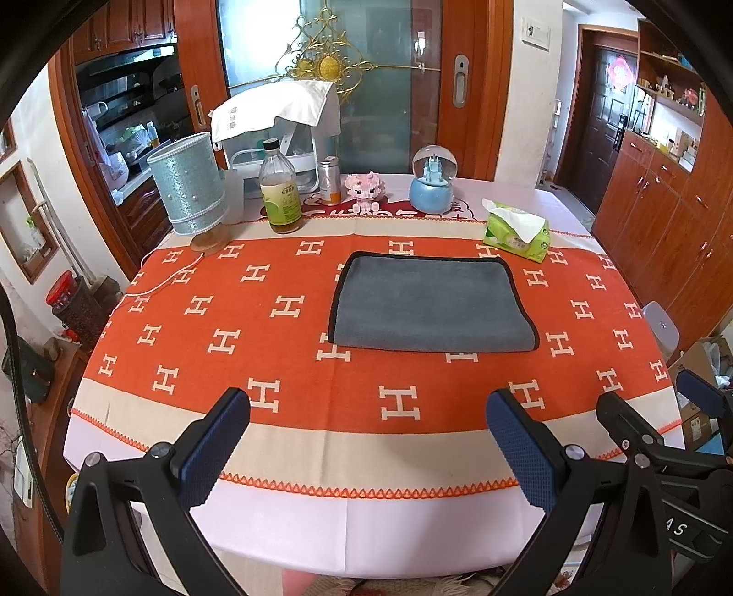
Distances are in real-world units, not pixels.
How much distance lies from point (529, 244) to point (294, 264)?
453 mm

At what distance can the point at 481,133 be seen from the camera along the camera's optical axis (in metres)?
0.650

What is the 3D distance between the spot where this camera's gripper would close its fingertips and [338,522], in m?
0.224

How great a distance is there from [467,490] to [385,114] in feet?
2.912

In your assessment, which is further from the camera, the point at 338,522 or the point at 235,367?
the point at 235,367

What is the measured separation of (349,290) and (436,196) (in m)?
0.311

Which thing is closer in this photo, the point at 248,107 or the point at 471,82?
the point at 248,107

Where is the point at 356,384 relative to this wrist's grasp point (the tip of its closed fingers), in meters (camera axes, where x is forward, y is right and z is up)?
(0.221, -0.010, -0.059)

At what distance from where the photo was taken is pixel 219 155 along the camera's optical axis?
0.606 metres

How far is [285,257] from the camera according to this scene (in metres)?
0.520

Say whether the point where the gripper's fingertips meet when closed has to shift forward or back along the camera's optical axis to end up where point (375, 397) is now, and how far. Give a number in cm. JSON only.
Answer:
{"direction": "forward", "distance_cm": 20.8}

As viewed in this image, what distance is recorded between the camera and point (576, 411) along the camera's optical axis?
0.980 feet

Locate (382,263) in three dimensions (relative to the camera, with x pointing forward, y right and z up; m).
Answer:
(0.485, 0.032, 0.082)

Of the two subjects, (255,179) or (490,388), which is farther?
(255,179)

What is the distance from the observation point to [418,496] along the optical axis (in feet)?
0.845

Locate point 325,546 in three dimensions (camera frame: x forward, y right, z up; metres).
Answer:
(0.221, -0.042, -0.252)

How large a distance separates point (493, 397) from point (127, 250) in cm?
160.5

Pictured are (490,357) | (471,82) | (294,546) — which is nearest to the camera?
(294,546)

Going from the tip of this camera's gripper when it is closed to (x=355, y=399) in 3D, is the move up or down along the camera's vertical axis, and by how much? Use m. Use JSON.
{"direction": "down", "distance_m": 0.075}

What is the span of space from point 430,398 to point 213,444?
0.973ft

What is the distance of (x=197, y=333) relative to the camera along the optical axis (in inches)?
16.02

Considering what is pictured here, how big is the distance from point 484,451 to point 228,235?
24.80 inches

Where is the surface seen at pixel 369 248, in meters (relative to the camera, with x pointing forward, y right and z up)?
(0.527, 0.008, 0.118)

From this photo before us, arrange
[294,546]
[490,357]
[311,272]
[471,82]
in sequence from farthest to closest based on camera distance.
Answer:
[471,82]
[311,272]
[490,357]
[294,546]

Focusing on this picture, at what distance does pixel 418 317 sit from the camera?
405 millimetres

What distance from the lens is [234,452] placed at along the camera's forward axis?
29.0 centimetres

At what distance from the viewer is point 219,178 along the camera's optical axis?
476mm
